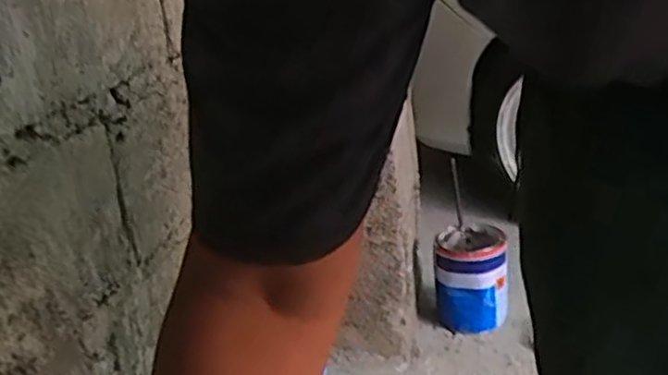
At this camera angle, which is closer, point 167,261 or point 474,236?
point 167,261

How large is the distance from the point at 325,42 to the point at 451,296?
144.1 centimetres

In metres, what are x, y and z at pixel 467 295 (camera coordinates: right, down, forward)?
(0.310, 0.250, 1.634)

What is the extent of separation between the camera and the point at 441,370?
1491 millimetres

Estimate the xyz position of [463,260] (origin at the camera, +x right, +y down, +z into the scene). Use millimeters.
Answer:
(285, 160, 1557)

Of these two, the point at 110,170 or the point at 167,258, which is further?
the point at 167,258

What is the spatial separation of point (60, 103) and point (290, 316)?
0.456 metres

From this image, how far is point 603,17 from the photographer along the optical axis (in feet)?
0.981

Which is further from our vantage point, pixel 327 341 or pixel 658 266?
pixel 658 266

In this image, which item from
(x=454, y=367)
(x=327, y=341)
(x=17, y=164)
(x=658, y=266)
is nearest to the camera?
(x=327, y=341)

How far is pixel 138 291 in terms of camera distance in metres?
0.908

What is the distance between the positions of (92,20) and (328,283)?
1.691 ft

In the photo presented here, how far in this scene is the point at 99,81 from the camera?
2.588 feet

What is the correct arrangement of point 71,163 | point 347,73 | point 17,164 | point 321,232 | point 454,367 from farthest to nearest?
point 454,367, point 71,163, point 17,164, point 321,232, point 347,73

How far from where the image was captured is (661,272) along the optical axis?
49.8 centimetres

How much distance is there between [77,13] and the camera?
0.745 meters

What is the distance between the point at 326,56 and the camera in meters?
0.280

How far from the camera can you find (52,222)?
71.4cm

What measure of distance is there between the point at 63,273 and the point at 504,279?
108.3cm

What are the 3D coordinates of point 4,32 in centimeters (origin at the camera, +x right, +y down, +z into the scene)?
(-30.0, -14.1, 64.1)

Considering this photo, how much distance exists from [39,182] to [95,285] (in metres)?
0.165

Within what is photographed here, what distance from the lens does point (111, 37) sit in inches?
32.12

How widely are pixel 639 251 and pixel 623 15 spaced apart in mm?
240
